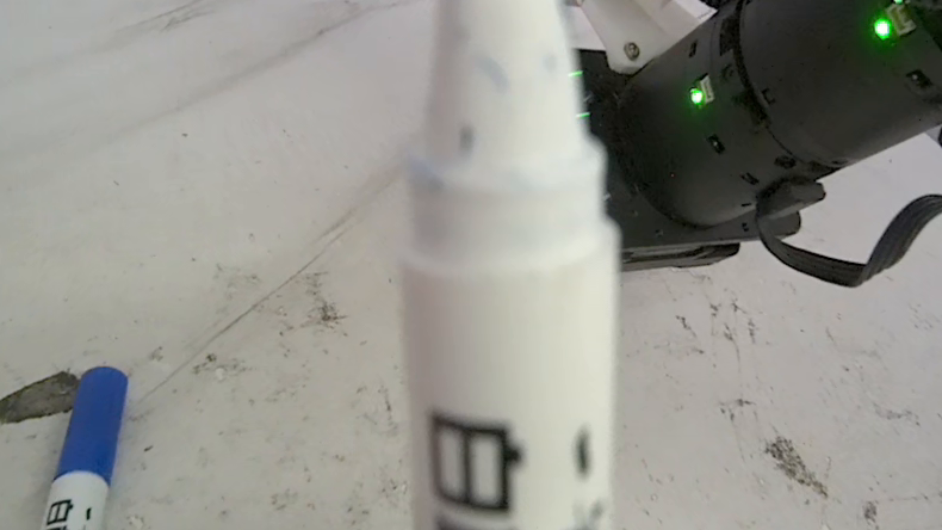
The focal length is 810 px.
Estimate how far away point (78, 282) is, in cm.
27.3
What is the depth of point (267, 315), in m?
0.29
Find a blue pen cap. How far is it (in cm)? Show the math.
Pixel: (99, 404)
Endpoints: (85, 472), (106, 367)
Apparent size = sqrt((106 - 85)^2 + (472 - 367)^2) = 107 px
Actual size ≈ 3.0 cm
Distance = focal length * actual size / apparent size = 810 * 3.0 / 107 = 22.7 cm
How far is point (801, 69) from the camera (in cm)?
19.7
